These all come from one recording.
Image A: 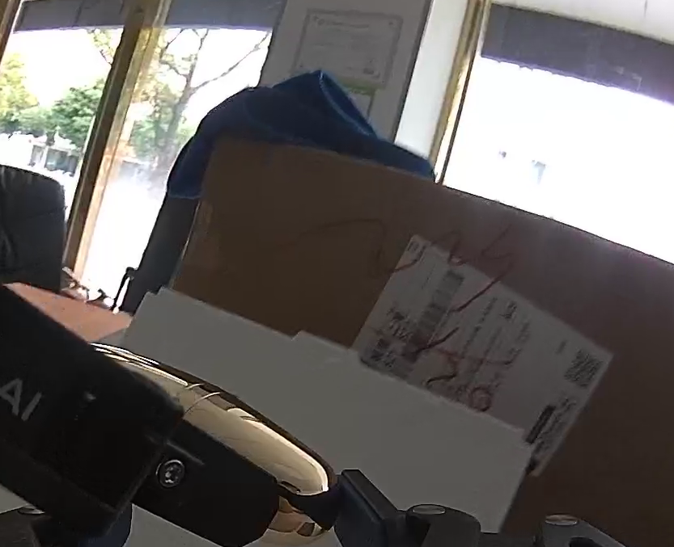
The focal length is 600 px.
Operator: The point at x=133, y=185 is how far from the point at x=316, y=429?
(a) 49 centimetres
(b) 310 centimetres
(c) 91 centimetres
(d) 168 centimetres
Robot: b
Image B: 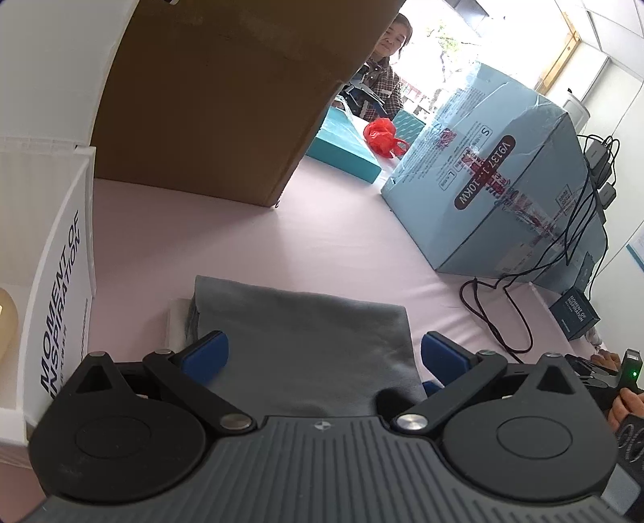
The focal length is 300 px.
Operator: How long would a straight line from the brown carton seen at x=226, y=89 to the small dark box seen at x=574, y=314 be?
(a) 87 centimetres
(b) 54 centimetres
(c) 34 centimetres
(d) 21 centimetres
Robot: a
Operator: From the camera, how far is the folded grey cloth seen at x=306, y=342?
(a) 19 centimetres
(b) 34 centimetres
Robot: a
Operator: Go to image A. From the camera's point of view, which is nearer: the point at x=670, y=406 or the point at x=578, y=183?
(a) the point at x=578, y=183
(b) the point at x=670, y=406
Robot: b
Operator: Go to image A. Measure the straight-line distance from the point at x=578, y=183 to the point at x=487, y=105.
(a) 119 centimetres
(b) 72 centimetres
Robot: b
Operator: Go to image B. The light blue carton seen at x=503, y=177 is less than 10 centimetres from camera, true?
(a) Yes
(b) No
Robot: b
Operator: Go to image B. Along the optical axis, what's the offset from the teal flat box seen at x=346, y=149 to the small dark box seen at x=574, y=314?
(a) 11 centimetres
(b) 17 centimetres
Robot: a
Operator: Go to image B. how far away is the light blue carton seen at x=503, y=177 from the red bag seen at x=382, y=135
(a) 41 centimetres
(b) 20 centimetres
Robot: a
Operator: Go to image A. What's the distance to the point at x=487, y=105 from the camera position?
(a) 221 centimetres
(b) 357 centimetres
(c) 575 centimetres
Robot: b
